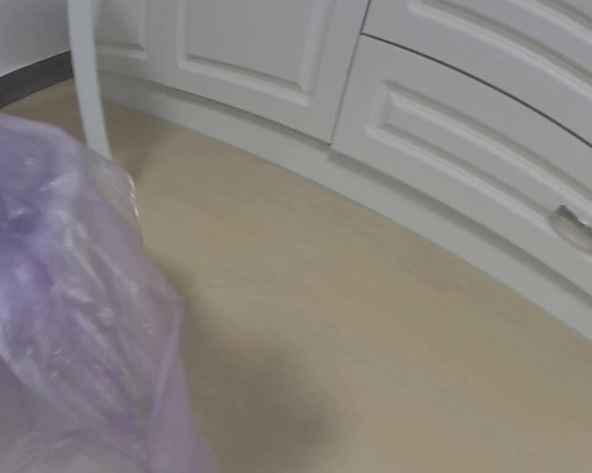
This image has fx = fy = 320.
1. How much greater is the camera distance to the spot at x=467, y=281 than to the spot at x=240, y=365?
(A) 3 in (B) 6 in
B
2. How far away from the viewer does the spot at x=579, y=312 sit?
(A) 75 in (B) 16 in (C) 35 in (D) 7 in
B
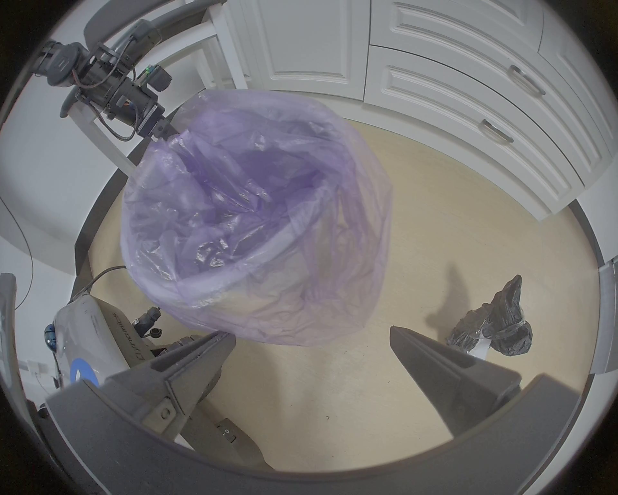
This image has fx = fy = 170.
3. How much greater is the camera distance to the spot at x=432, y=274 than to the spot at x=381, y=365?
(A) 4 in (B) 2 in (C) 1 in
B
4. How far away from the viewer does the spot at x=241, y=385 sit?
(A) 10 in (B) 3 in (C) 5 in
A
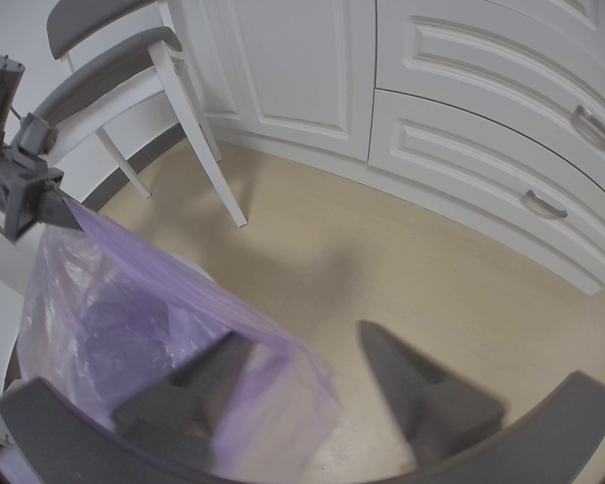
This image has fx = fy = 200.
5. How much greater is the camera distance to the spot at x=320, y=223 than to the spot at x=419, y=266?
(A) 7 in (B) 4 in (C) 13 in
B
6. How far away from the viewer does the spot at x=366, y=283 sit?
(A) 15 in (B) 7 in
A
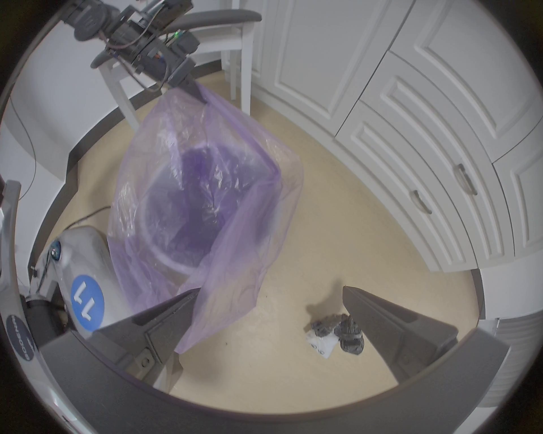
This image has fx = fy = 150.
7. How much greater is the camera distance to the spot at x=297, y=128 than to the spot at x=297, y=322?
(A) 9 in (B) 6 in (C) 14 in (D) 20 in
A
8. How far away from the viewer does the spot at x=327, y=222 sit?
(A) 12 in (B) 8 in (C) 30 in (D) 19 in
D
